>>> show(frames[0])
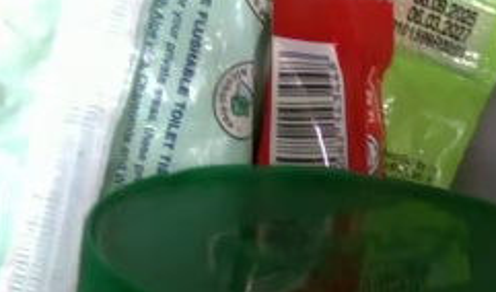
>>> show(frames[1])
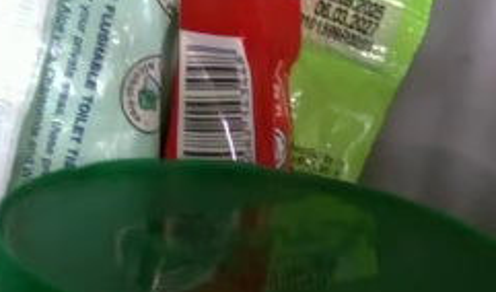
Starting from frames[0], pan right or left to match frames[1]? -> right
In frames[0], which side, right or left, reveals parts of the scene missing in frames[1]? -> left
